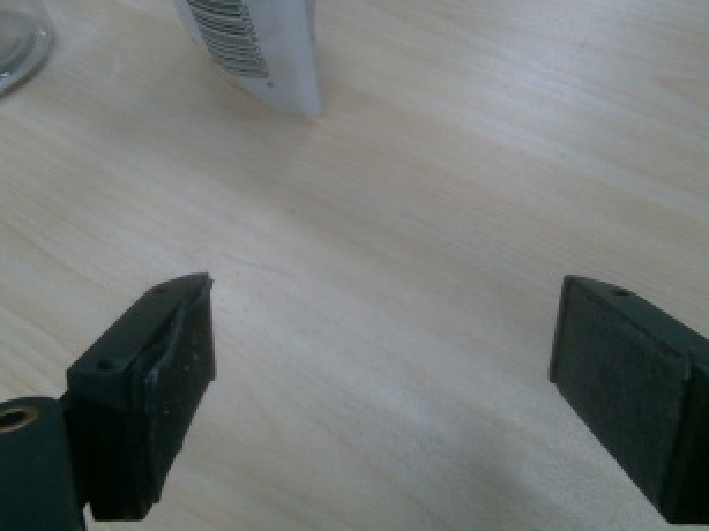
Relative to the camera, pixel (541,195) sits at a depth of seventeen centimetres.
Ranking pixel (377,324) and pixel (673,181) by depth, the farther comes out as pixel (673,181).
Pixel (657,294) lies at roughly fifteen centimetres from the camera.
Looking through the camera, pixel (620,495) is about twelve centimetres away.
Looking through the camera, pixel (282,63) is about seventeen centimetres away.
Seen from the camera, pixel (294,114) lies at a depth of nineteen centimetres.
